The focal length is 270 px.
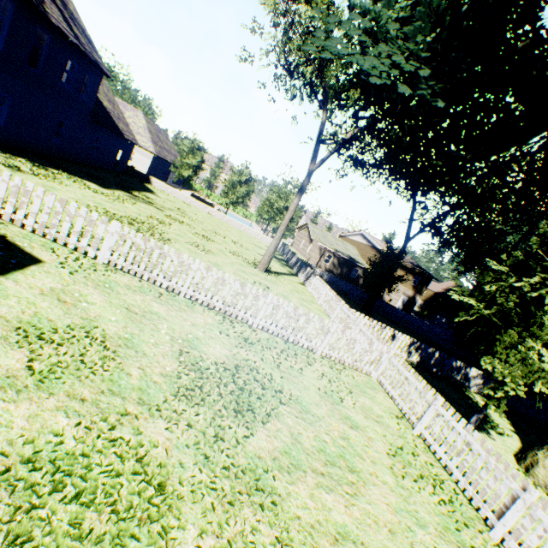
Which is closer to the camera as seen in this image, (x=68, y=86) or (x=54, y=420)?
(x=54, y=420)

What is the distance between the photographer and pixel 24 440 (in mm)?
3066

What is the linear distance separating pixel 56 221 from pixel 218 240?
13665 millimetres

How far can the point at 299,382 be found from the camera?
7.23m

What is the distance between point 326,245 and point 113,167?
28.4 m

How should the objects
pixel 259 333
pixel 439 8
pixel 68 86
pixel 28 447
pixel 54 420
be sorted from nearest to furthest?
1. pixel 28 447
2. pixel 54 420
3. pixel 259 333
4. pixel 439 8
5. pixel 68 86

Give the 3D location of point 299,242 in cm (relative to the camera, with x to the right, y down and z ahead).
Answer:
(468, -580, 5081)

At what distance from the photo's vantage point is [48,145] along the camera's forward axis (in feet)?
59.9

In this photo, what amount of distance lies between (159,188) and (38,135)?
16662 mm

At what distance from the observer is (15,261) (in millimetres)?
5938

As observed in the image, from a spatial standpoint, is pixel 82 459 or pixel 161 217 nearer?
pixel 82 459

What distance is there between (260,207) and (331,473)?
5785cm

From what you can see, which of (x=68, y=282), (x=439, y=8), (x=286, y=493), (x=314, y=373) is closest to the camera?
(x=286, y=493)

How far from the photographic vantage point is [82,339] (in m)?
4.86

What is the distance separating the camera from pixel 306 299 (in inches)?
672

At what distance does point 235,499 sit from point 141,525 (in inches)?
46.6

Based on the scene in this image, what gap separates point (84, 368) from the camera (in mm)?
4309

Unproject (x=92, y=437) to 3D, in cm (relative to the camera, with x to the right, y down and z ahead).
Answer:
(-228, 206, 345)

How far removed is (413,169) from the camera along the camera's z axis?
21.1 m

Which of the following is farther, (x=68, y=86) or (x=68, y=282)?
(x=68, y=86)

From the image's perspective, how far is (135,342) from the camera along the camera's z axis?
5.48m

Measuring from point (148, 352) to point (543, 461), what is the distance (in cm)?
1231

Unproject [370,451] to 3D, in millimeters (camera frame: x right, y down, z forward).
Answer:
(2107, 3886, 5992)
